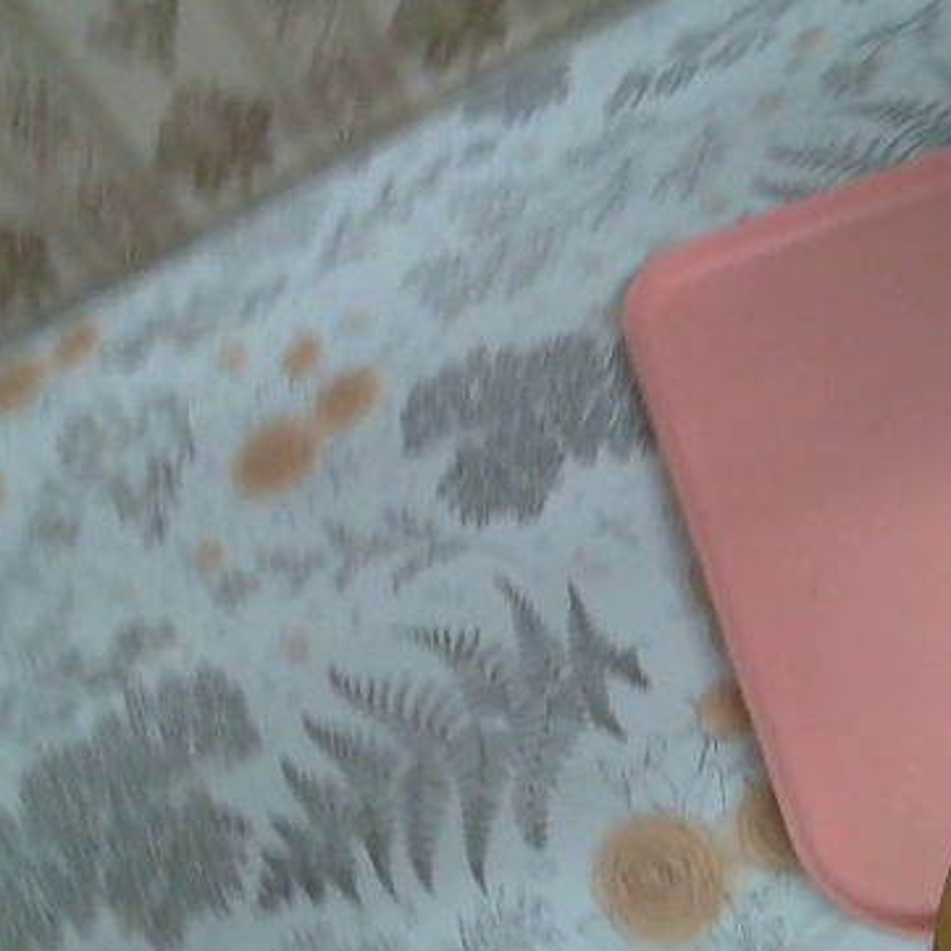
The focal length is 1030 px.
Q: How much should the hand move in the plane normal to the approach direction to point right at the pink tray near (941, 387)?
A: The alignment correction needed for the pink tray near (941, 387) in the gripper's own frame is 18.3cm right and 3.9cm down.
